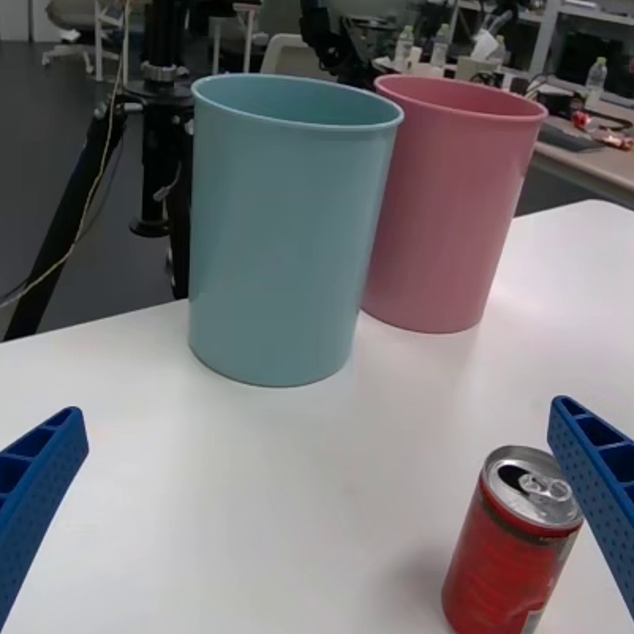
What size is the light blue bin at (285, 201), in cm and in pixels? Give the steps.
Actual span ≈ 26.6 cm
Opposite edges: (293, 385), (298, 78)
Span in the image = √((298 - 293)² + (385 - 78)²) = 307 px
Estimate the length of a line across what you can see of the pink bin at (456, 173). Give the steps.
Actual span ≈ 26.5 cm
Opposite edges: (436, 333), (463, 83)
Span in the image = √((463 - 436)² + (333 - 83)²) = 251 px
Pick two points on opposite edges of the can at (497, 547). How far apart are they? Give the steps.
Actual span ≈ 4.9 cm
Opposite edges: (461, 535), (560, 568)
Span in the image = √((560 - 461)² + (568 - 535)²) = 104 px
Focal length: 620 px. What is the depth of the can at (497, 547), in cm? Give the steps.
Distance = focal length × actual span / span in the image = 620 × 4.9 / 104 = 29.2 cm
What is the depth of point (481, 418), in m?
0.508
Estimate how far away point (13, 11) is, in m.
5.463
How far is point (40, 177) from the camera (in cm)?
310.6
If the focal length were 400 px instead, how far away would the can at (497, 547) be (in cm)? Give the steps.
Distance = focal length × actual span / span in the image = 400 × 4.9 / 104 = 18.8 cm
